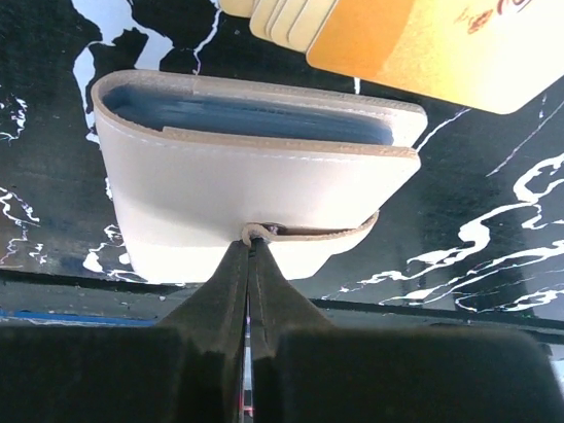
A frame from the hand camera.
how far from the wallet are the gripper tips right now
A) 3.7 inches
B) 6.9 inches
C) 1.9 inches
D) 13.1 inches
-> C)
